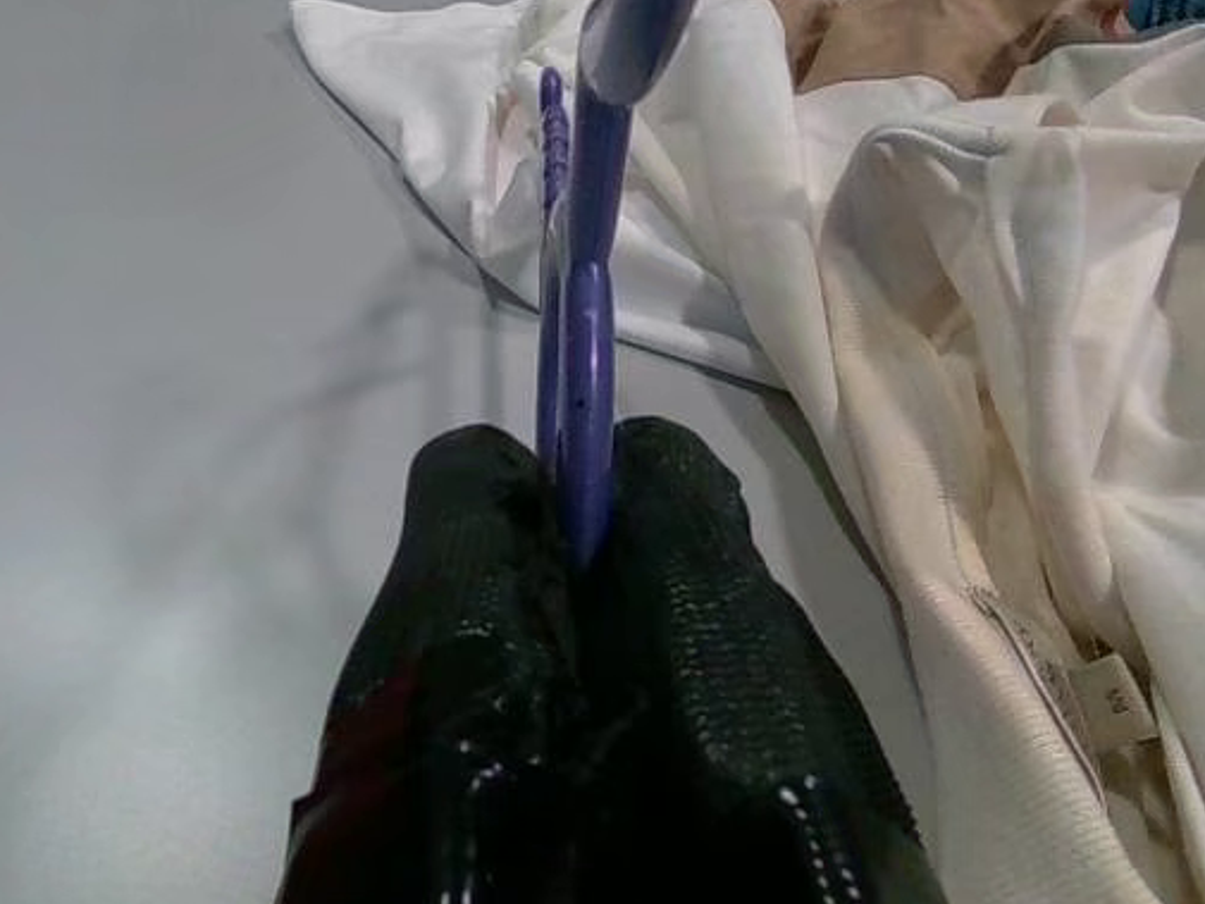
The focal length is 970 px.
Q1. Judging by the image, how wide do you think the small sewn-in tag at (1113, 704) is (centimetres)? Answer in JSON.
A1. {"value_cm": 1.0}

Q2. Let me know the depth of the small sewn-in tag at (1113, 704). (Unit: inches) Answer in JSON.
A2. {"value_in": 6.4}

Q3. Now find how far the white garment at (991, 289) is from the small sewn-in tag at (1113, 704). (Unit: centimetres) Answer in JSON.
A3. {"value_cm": 8.1}

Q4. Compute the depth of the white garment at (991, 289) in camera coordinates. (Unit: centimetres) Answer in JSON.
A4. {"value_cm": 19.7}

